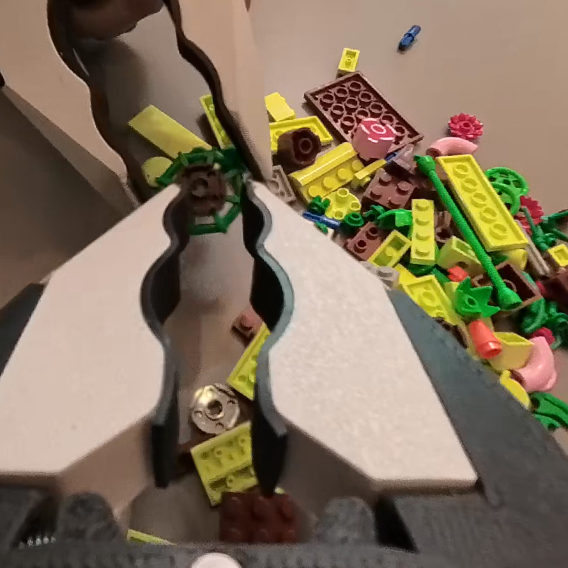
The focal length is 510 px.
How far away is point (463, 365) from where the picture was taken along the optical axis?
85mm

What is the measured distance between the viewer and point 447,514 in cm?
6.6

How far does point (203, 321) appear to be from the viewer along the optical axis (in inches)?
7.44

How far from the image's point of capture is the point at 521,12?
288 millimetres

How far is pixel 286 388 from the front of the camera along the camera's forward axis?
0.254 ft

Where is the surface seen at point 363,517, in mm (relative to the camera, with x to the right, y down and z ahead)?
(8, 26, 64)

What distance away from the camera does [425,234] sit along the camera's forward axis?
20.0 cm

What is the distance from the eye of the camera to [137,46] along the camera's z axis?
24.7cm

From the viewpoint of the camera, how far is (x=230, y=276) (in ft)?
0.65

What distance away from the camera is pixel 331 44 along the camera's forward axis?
261mm
